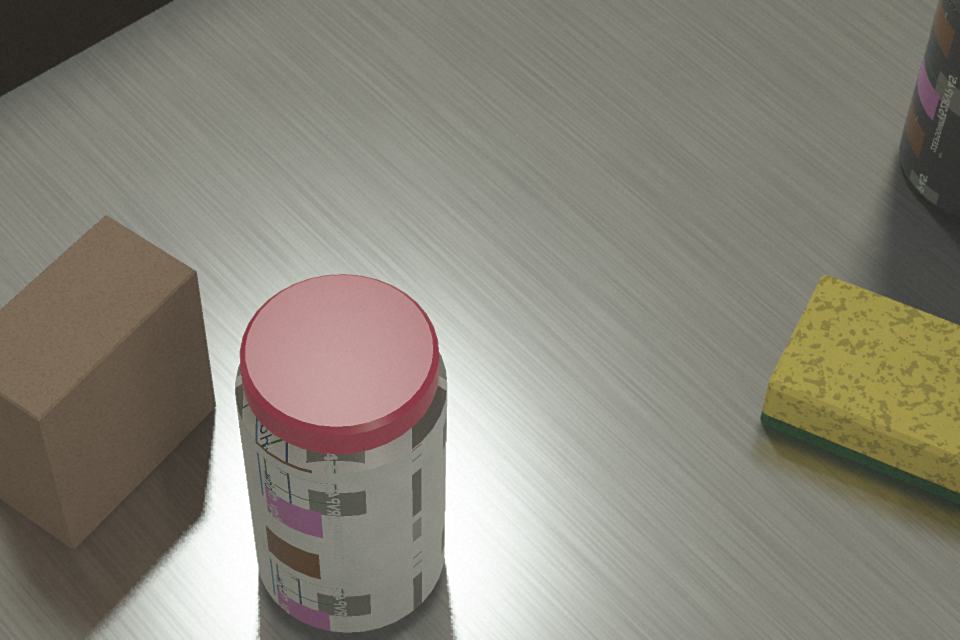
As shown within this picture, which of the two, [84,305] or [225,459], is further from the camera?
[225,459]

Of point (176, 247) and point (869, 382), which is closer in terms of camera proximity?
point (869, 382)

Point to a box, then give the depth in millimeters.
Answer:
(98,378), 724 millimeters

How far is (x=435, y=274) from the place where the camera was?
0.858 m

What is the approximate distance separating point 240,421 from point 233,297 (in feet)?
0.578

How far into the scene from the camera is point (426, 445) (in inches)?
26.64

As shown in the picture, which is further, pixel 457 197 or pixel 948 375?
pixel 457 197

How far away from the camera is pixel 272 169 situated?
0.892m

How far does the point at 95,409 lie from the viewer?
73.3cm

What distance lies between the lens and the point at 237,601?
2.502ft

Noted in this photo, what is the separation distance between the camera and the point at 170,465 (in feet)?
2.619

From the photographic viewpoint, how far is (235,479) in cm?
79.5

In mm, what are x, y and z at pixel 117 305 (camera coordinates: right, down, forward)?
(-131, -5, 734)

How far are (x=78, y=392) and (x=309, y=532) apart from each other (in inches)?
3.85

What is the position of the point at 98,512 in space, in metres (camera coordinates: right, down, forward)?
(-0.145, 0.073, 0.775)

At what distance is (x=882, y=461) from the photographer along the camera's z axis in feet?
2.613

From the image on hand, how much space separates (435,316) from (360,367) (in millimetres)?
183
